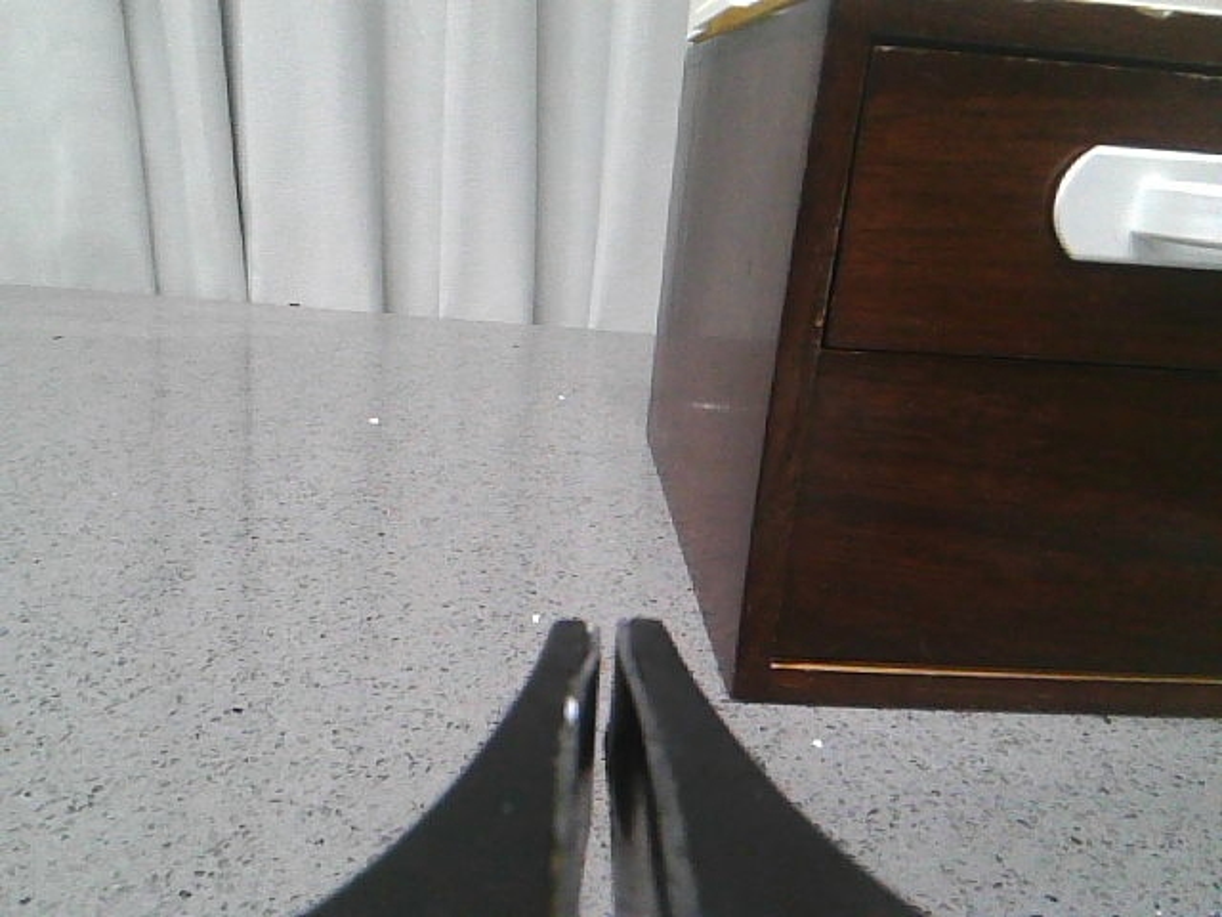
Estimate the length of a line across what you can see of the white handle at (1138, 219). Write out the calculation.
True size ≈ 3.1 cm
Edges: (1135, 265), (1143, 149)
Size in pixels = √((1143 − 1135)² + (265 − 149)²) = 116 px
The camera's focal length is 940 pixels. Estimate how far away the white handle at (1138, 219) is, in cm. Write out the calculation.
Depth = focal length × true size / size in pixels = 940 × 3.1 / 116 = 25.1 cm
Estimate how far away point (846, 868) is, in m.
0.067
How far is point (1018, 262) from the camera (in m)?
0.263
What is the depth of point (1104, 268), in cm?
26.5
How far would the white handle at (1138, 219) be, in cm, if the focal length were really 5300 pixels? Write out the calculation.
Depth = focal length × true size / size in pixels = 5300 × 3.1 / 116 = 141.6 cm
